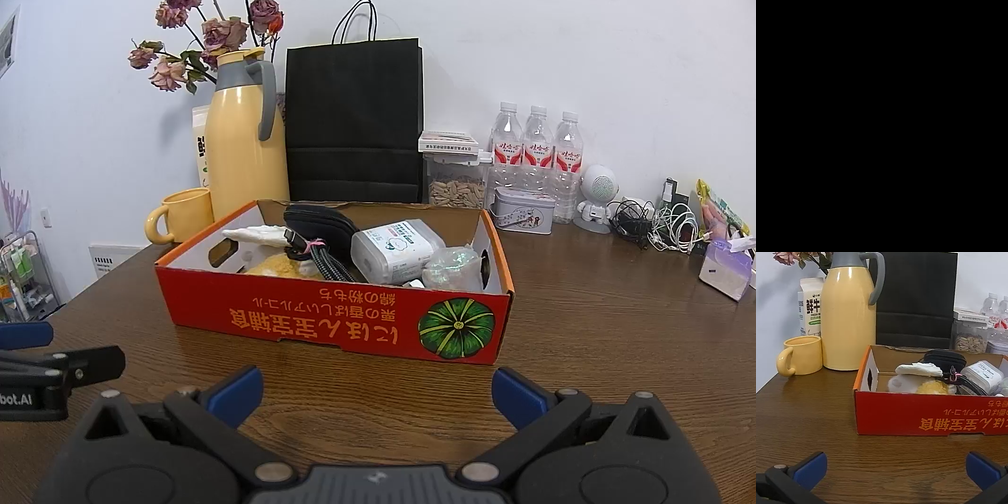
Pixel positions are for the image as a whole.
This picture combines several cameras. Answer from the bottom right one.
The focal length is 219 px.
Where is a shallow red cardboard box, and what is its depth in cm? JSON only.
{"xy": [944, 419], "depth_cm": 29.4}
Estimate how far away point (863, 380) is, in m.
0.325
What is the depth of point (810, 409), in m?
0.364
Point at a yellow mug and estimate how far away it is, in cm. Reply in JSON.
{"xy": [802, 356], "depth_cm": 46.7}
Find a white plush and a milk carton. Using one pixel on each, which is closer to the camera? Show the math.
White plush: pixel (919, 370), depth ≈ 33.3 cm
Milk carton: pixel (810, 305), depth ≈ 51.1 cm
Comparison: 33.3 < 51.1
Answer: white plush
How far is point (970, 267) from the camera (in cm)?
61.7
